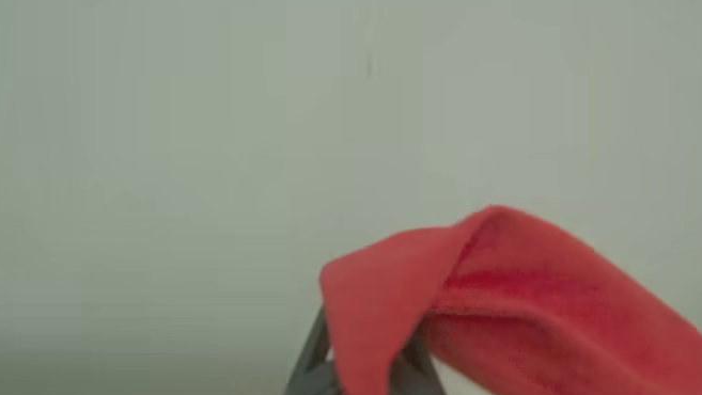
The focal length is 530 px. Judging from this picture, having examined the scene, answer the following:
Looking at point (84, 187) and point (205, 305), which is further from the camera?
point (205, 305)

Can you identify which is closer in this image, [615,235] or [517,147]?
[517,147]

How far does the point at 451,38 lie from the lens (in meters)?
0.494

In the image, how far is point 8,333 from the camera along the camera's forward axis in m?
0.497

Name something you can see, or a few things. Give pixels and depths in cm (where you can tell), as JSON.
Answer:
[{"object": "pale wall", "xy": [99, 84], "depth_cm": 44.0}, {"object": "garment", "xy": [633, 384]}]

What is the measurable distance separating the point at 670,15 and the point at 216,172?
0.481 meters

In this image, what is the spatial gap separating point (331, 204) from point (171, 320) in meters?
0.204

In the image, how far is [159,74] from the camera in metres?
0.448

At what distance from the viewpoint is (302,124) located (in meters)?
0.489

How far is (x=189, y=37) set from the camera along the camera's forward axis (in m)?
0.444

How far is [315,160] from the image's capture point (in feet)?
1.652

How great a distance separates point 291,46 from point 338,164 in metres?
0.116

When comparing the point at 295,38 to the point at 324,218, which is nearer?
the point at 295,38

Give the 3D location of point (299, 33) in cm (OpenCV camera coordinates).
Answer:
(-4.5, -14.1, 46.2)

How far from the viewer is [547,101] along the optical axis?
53.9 centimetres

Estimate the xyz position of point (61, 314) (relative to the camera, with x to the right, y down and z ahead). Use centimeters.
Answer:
(-28.4, 11.4, 50.1)

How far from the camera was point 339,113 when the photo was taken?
0.493m

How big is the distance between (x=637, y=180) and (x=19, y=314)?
0.670 metres
